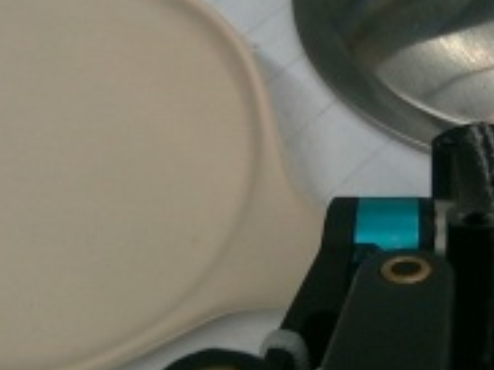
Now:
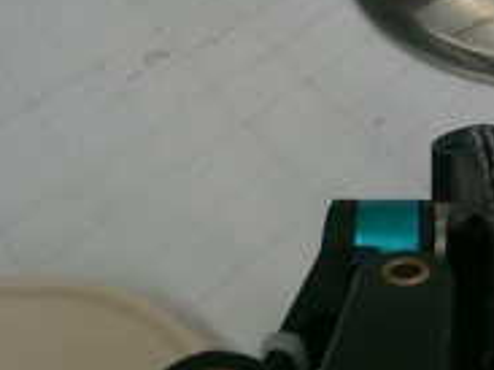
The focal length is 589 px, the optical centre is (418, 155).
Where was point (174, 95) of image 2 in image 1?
hidden
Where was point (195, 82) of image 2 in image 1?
hidden
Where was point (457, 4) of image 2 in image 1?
[436, 50]
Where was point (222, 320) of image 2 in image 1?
out of view
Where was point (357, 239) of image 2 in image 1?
on the gripper
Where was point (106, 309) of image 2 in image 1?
out of view
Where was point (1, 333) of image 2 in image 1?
out of view
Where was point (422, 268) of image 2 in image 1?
on the gripper
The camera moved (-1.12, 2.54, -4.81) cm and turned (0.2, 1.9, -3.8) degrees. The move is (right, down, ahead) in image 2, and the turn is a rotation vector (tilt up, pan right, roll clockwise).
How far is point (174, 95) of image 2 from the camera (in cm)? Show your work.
Match in image 1: hidden, so can't triangulate
Depth by eye: about 18.6 cm
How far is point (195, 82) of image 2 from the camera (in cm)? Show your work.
Match in image 1: hidden, so can't triangulate
Depth by eye: about 18.8 cm
